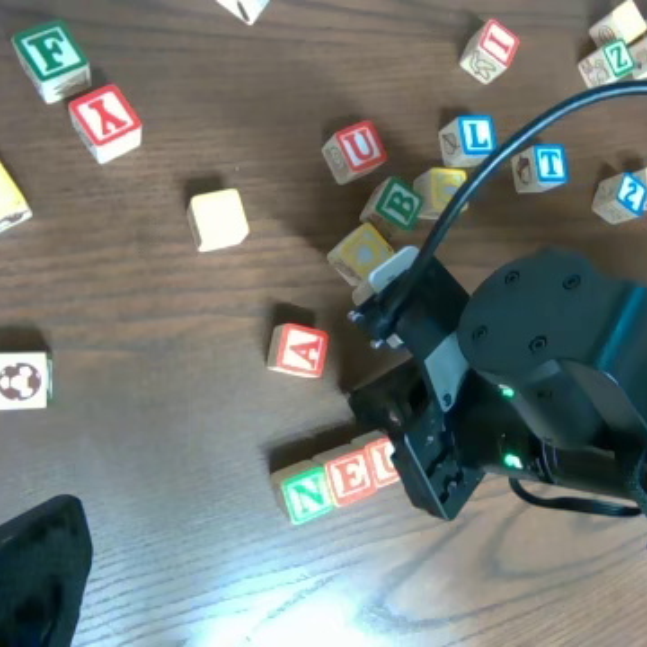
> To drop the blue-lettered cube at [468, 142] out of the shot soonest, which way should the camera pan, left or right?
left
> If every pixel's x is replaced by the image width minus x, which side of the blue-lettered cube at [468, 142] does the yellow cube at [360, 252] land on, right or left?
right
> If you reflected this image in a mirror held along its side edge, would the reflection show the blue-faced cube at [540, 169] to the right or left of the yellow cube at [360, 252]?
left
